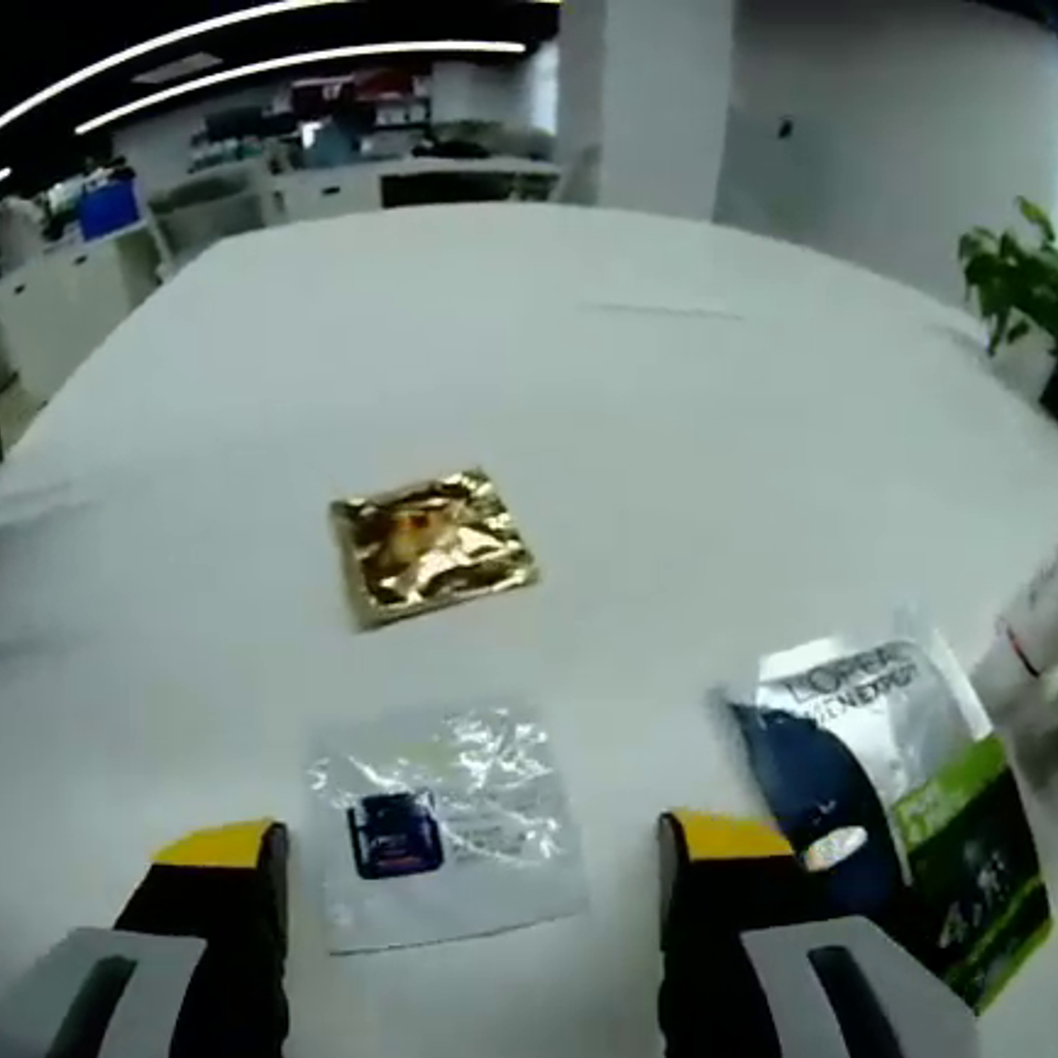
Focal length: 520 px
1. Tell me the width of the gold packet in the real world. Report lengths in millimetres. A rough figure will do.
That'd be about 63mm.
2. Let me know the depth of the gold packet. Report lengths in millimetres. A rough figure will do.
The camera is 185mm from the gold packet.
